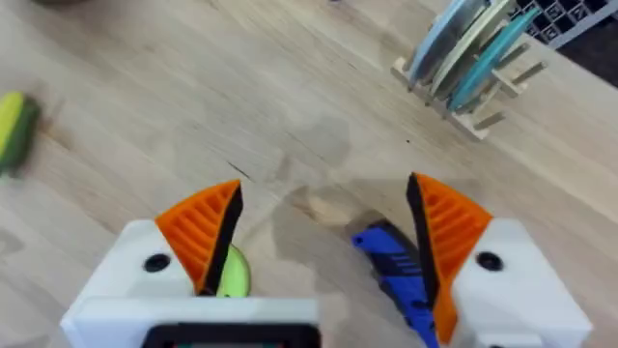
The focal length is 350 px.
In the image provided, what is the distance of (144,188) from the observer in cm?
39.6

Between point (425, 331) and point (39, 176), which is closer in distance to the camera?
point (425, 331)

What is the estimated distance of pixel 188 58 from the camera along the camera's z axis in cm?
40.8

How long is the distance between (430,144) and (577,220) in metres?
0.179

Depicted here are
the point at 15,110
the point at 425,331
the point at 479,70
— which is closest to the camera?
the point at 479,70

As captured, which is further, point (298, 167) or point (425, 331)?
point (298, 167)

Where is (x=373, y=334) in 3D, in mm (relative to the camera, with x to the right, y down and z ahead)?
(64, 178, 378)

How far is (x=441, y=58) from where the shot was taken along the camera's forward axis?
1.049ft

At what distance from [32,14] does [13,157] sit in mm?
172

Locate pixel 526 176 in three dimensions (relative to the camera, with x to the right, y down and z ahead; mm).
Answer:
(236, 8, 390)

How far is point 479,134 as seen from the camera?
14.92 inches

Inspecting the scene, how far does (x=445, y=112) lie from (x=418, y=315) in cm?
21.3

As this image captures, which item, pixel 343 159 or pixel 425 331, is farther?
pixel 343 159

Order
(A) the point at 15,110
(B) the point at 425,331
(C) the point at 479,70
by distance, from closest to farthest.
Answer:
(C) the point at 479,70
(B) the point at 425,331
(A) the point at 15,110

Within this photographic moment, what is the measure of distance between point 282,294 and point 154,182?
7.45 inches

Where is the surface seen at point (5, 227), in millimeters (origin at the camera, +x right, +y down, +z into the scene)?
(-346, 66, 396)

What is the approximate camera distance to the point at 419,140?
0.396 meters

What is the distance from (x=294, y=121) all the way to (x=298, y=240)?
0.133 meters

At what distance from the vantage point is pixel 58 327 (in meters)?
0.387

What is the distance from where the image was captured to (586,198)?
387 millimetres

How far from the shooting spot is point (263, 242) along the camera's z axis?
1.277 ft

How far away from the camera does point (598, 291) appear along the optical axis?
0.377 meters

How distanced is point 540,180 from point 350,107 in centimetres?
22.5
